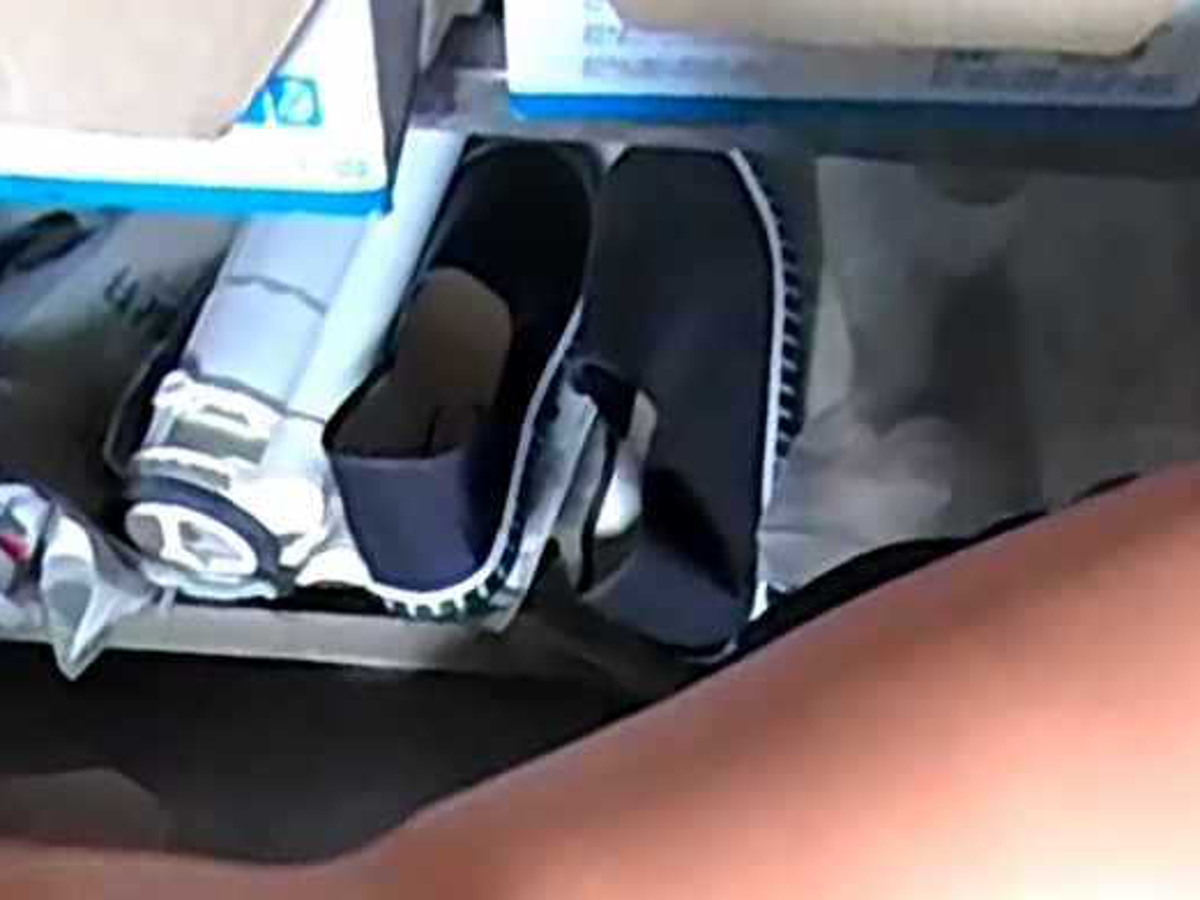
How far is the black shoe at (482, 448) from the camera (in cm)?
84.3
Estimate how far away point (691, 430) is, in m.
0.790
